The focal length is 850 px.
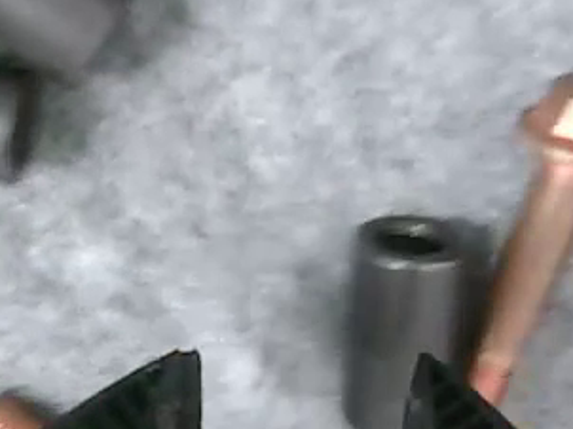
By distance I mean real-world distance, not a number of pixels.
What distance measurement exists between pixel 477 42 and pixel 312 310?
53 mm

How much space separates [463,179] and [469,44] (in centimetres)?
2.2

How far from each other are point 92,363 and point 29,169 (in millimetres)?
38

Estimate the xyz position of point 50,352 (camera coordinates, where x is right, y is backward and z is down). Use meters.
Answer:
(-0.043, -0.153, 0.025)

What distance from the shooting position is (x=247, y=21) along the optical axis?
0.437 feet

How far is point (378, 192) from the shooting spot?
14.5cm

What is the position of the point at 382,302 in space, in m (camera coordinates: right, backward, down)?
(0.016, -0.142, 0.015)

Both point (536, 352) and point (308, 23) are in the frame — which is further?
point (536, 352)

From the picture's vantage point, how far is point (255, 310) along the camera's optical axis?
0.498 feet

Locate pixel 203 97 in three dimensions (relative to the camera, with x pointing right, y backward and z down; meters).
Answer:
(-0.013, -0.137, -0.019)

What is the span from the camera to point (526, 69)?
0.452ft

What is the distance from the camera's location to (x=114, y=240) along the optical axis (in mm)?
146

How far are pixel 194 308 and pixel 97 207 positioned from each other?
0.081ft

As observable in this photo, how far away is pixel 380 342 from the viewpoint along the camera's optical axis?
0.145m

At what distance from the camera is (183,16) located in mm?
132

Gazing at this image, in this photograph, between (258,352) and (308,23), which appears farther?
(258,352)

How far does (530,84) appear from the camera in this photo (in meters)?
0.139

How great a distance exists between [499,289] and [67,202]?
76 mm

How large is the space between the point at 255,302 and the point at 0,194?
0.047 m

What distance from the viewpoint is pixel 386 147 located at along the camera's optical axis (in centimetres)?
14.2
